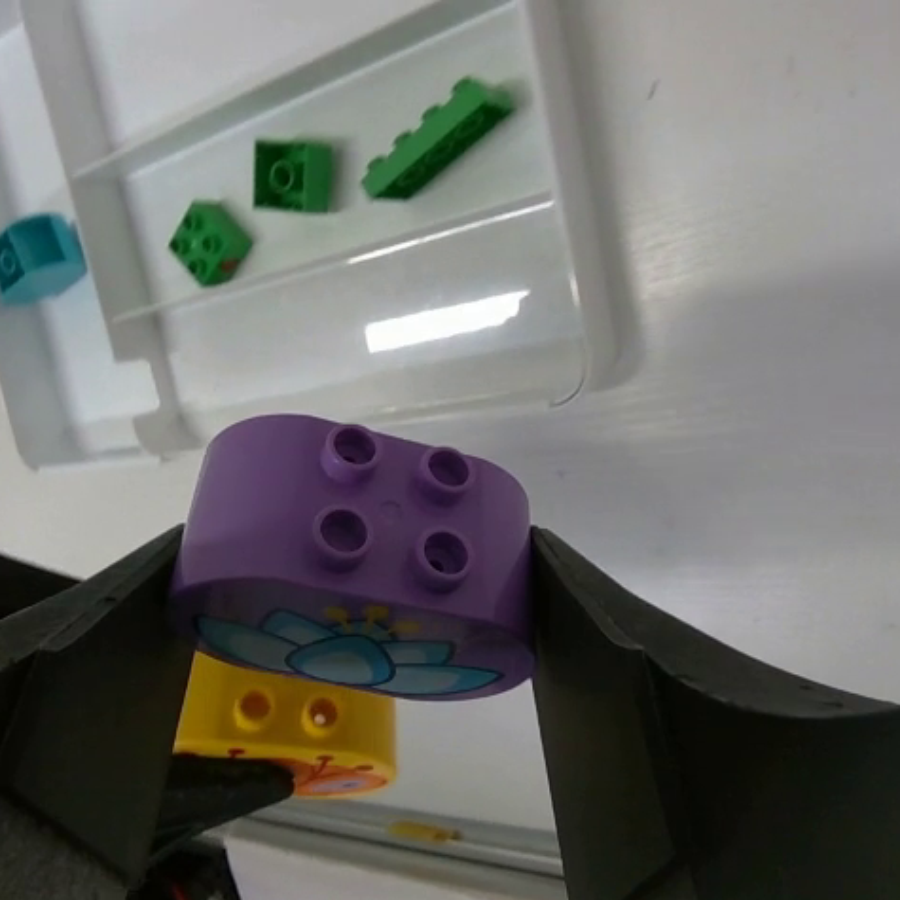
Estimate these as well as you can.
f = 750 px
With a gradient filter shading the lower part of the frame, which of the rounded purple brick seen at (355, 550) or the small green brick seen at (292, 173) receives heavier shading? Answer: the rounded purple brick
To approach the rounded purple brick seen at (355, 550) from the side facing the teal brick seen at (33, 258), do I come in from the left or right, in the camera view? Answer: left
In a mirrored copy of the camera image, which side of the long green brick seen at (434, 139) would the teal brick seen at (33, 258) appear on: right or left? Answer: right
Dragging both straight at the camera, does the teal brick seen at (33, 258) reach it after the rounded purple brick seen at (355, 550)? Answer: yes
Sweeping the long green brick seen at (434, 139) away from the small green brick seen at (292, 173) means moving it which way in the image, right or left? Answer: right
